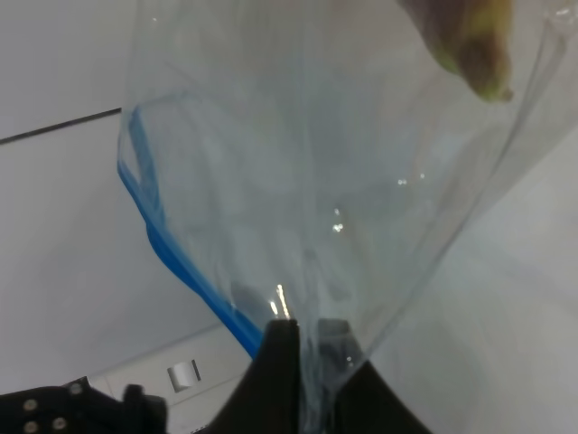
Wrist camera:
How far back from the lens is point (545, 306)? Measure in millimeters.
288
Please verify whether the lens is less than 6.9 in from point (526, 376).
No.
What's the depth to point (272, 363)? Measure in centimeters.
9.6
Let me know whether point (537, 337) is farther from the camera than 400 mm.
No.
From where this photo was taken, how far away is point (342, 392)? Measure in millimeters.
87
